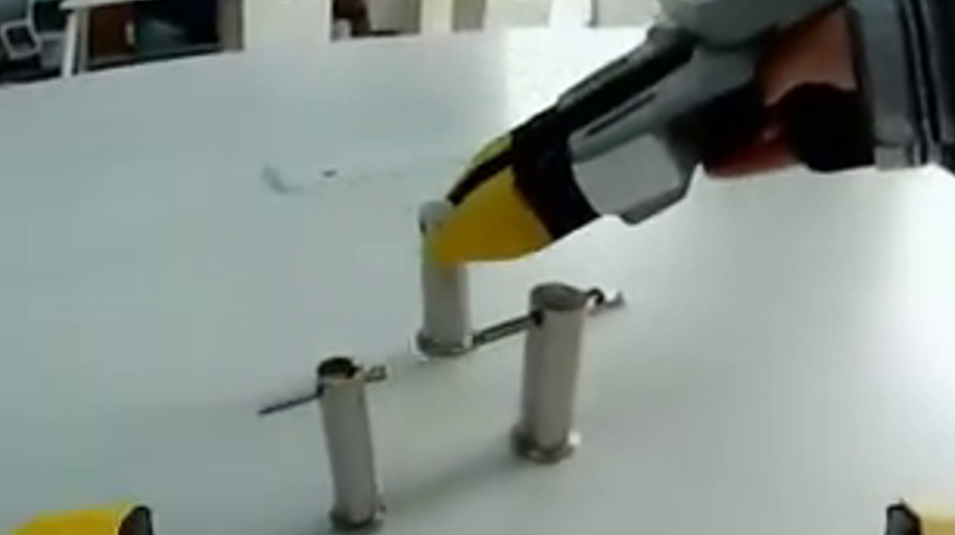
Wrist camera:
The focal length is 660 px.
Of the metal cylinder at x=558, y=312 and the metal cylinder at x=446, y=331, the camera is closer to the metal cylinder at x=558, y=312.
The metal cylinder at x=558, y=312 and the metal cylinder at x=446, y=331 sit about nine centimetres from each other.
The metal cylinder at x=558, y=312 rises seven centimetres from the work surface.
